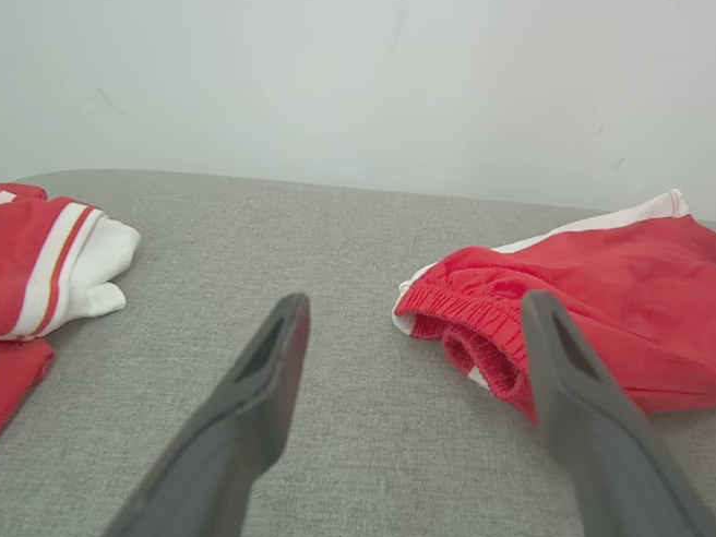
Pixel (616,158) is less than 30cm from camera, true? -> No
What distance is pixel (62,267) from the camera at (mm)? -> 299mm
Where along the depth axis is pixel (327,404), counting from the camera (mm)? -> 242mm
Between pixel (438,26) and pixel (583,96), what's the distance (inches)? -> 7in
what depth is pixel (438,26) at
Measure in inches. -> 22in
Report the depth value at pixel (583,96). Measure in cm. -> 58cm
